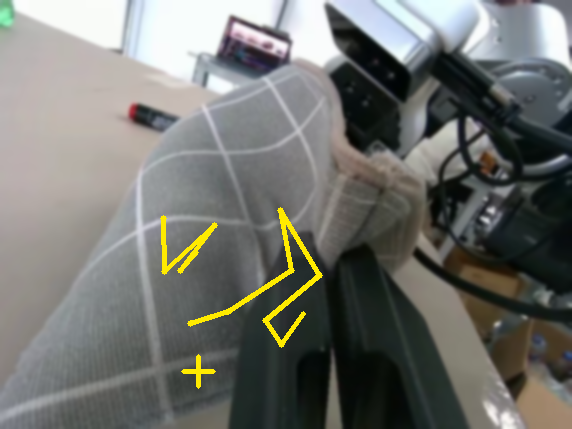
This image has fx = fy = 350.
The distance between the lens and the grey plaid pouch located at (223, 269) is 10.3 centimeters.
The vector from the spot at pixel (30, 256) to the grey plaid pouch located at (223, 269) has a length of 11.2 centimeters.
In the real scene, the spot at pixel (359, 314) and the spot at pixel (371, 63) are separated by 10.0 centimeters, point to point.
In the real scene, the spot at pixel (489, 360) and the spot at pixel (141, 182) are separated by 23.2 centimeters, point to point.
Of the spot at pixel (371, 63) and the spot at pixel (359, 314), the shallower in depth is the spot at pixel (359, 314).
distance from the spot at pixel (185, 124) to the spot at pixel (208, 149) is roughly 2.3 centimeters
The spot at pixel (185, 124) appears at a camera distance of 15.0 centimeters.
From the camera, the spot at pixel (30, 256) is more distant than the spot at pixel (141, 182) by 2.7 centimeters.
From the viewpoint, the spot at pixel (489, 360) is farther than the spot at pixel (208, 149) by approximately 8.7 centimeters.
